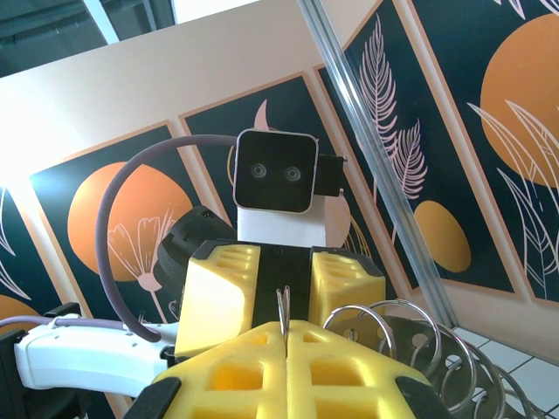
Q: What distance is the point at (553, 211) from the camera at in centimeters?
A: 50.9 centimeters
Q: Does the point at (432, 128) sit beyond the 30 centimeters mark from the camera?
A: yes
Q: Length of the straight line joining the point at (432, 128) and the point at (171, 362) in centimeters?
A: 61.6 centimeters
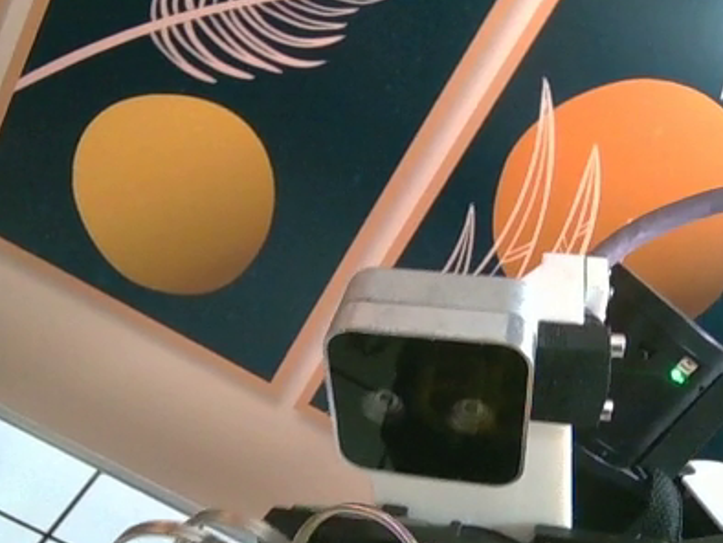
Q: What distance is the point at (197, 503) from the camera at in centimeters?
A: 73.8 centimeters
Q: Does the point at (597, 160) sit beyond the 30 centimeters mark from the camera?
A: yes
Q: Length of the straight line joining the point at (131, 166) and the point at (311, 490) in centimeters?
A: 35.3 centimeters
